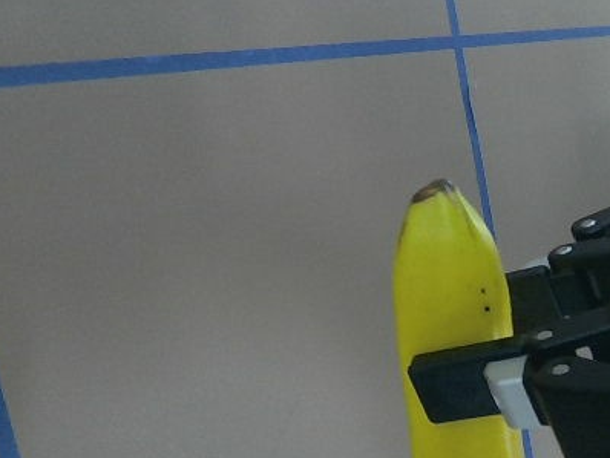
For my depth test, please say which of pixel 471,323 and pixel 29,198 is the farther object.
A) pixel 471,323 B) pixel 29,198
B) pixel 29,198
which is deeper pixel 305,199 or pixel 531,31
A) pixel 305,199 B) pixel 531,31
B) pixel 531,31
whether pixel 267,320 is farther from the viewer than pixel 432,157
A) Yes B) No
B) No
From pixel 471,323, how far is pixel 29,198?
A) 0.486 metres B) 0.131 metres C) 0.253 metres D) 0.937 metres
C) 0.253 metres
